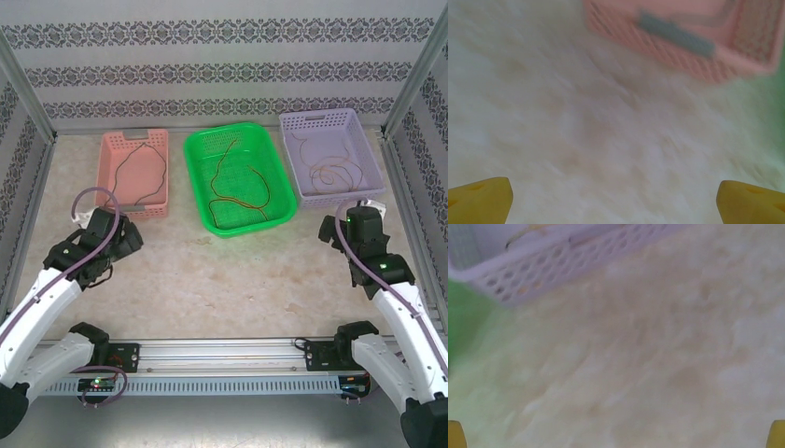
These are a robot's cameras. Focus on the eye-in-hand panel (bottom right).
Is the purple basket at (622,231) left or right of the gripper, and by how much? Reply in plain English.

The left/right displacement of the purple basket at (622,231) relative to the tool tip is 0.7 cm right.

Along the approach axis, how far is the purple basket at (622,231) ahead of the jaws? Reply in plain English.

To be level with the purple basket at (622,231), the gripper must still advance 20.3 cm.

